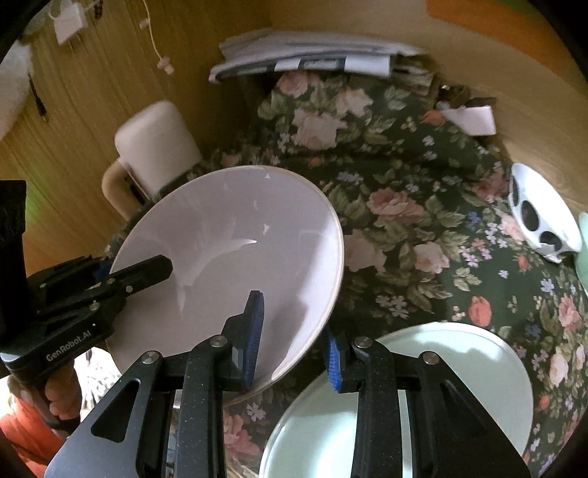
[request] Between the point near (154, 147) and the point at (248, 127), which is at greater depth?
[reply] the point at (248, 127)
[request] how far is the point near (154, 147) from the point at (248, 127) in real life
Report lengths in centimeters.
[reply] 12.7 centimetres
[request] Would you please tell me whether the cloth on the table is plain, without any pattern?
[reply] No, it has a floral pattern.
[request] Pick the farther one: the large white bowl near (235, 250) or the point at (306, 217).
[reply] the large white bowl near (235, 250)
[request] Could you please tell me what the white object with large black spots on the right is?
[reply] It appears to be a cup or small bowl lying on its side.
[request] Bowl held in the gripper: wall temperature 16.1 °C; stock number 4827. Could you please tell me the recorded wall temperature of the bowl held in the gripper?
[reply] 16.1 °C
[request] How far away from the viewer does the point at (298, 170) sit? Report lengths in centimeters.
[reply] 26.3 centimetres
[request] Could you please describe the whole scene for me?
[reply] A black gripper is holding a pale, glossy bowl above a surface covered with a dark floral cloth. A pale green plate lies on the cloth, with a white cup with black spots at the right and a pile of folded papers or cloth at the back. A pale mug stands near the wooden panel on the left, and part of a person's hand is visible at the lower left.
